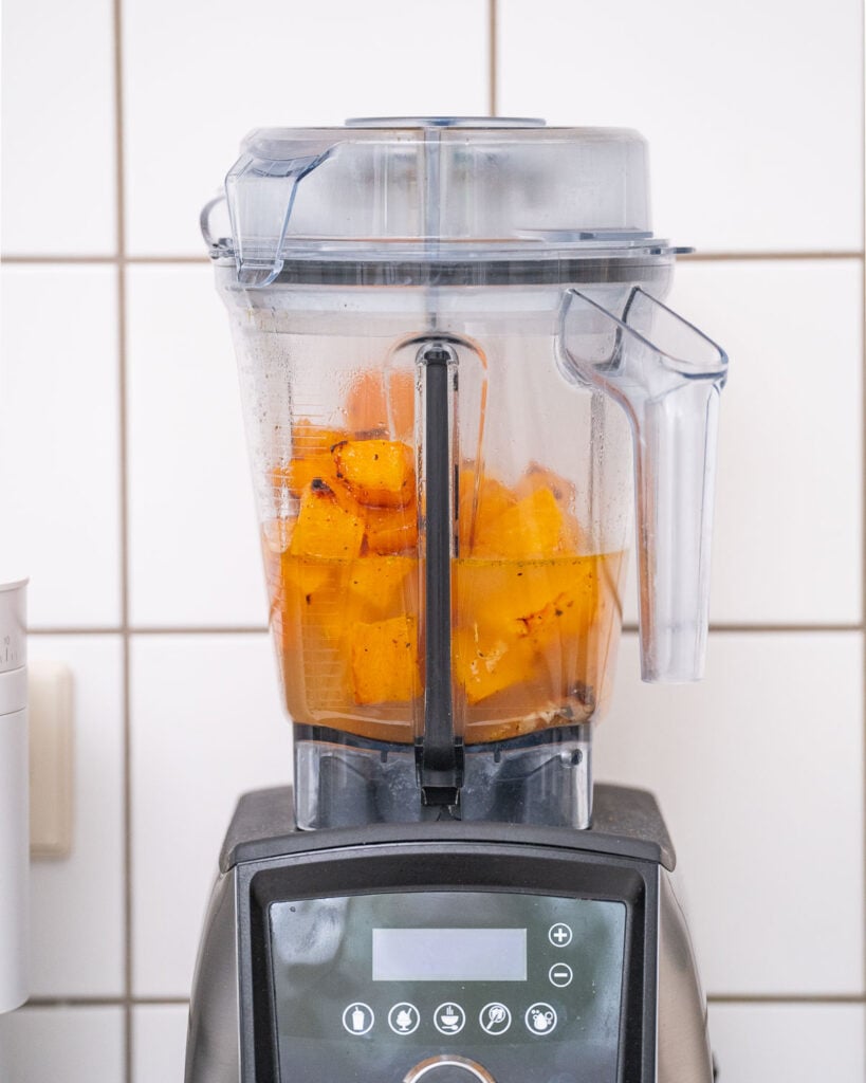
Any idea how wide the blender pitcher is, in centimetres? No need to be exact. about 18 cm
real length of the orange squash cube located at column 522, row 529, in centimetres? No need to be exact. about 4 cm
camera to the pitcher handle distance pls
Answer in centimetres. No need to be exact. about 71 cm
